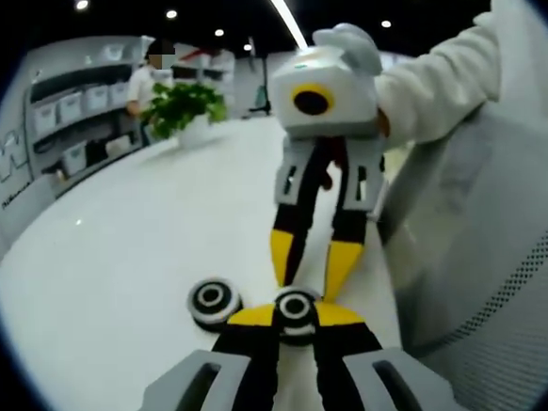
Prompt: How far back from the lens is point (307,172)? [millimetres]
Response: The depth is 157 mm.

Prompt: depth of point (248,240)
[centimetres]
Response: That's 21.8 cm.

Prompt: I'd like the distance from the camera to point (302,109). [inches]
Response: Estimated at 4.7 in.

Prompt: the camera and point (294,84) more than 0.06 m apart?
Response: Yes.

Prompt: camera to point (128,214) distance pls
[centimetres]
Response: 29.6 cm or so.

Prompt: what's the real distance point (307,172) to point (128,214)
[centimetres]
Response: It comes to 32.8 cm.

